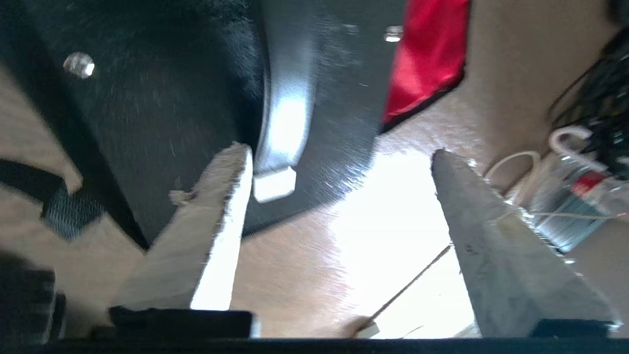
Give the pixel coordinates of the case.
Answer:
[162,98]

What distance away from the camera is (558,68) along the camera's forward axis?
1.823 ft

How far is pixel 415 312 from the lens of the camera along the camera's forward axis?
1002 millimetres

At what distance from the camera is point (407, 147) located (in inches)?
19.44

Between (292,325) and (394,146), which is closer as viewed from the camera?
(394,146)

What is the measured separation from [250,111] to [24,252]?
1.054ft

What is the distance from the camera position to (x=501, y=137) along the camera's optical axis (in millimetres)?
609

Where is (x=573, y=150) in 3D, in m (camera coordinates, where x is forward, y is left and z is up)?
(0.733, -0.595, 0.066)

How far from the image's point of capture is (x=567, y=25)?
49.7 cm

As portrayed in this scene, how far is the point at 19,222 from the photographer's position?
0.296 metres

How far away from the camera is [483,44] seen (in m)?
0.438

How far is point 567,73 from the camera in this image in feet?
1.888

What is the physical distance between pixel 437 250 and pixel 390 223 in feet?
0.828

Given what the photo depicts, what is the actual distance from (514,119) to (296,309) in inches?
21.96

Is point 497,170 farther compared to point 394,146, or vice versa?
point 497,170

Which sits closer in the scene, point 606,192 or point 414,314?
point 606,192

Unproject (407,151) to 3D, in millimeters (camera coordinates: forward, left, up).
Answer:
(499, -142, 43)

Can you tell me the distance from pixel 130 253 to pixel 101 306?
0.096 meters
